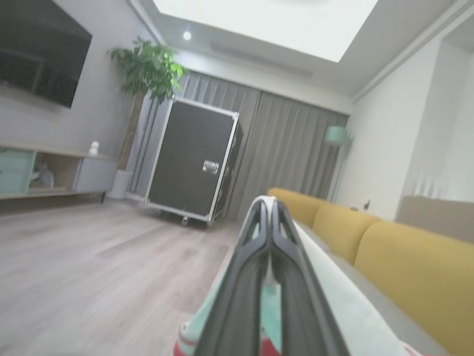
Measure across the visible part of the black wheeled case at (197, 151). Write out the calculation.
Real size ≈ 118.2 cm
Opposite edges: (181, 215), (210, 105)
Size in pixels = √((210 - 181)² + (215 - 105)²) = 114 px
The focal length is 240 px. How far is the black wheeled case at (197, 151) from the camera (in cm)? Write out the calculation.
Depth = focal length · real size / size in pixels = 240 · 118.2 / 114 = 248.8 cm
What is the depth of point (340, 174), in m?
3.42
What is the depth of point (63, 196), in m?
2.37
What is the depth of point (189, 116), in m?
2.49
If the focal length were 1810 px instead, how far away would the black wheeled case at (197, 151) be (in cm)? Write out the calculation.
Depth = focal length · real size / size in pixels = 1810 · 118.2 / 114 = 1876.7 cm
